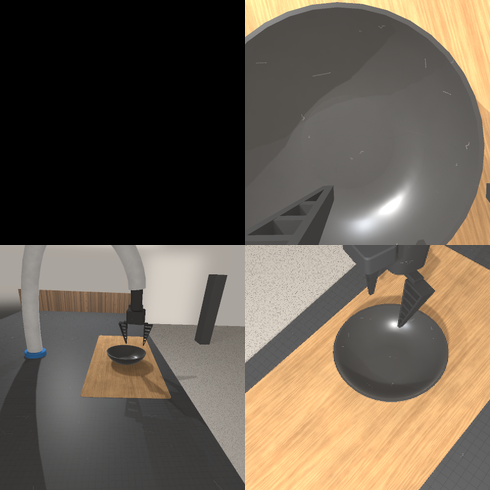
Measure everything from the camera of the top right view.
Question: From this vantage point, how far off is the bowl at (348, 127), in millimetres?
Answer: 209 millimetres

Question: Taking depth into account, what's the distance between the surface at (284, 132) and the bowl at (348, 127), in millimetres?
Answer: 47 millimetres

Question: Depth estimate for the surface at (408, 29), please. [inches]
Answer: 6.6 inches

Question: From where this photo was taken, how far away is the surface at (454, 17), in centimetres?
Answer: 20.8 centimetres

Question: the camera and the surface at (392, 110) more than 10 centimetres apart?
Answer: yes

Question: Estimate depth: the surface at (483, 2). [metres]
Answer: 0.207 metres

